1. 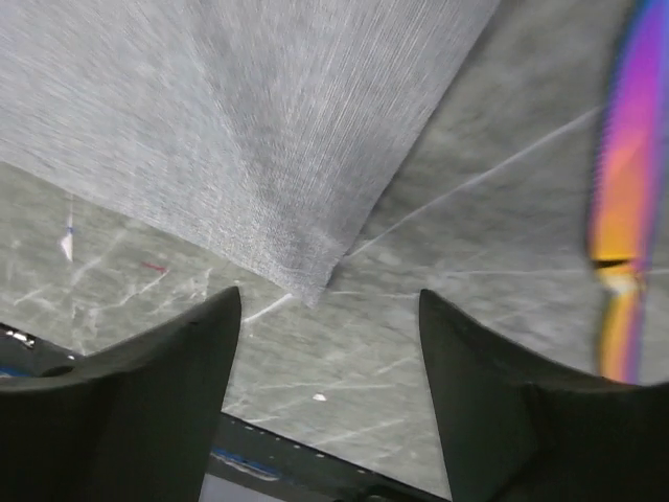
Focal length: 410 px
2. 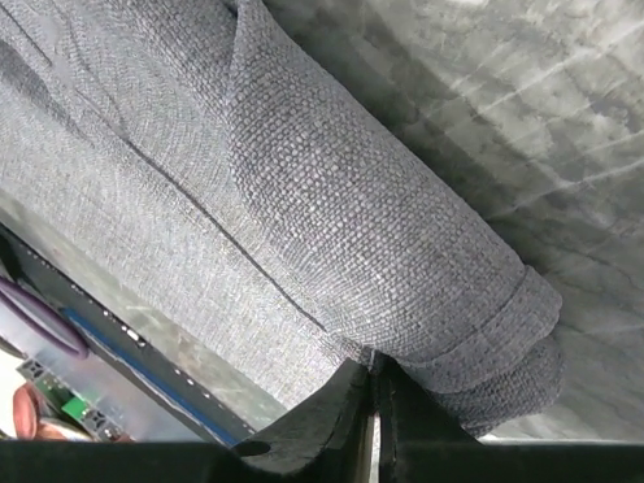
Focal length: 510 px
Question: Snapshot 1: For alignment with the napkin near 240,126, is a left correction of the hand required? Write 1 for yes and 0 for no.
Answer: 1

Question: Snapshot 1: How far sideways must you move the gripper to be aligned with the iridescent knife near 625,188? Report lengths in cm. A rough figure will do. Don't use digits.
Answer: eleven centimetres to the right

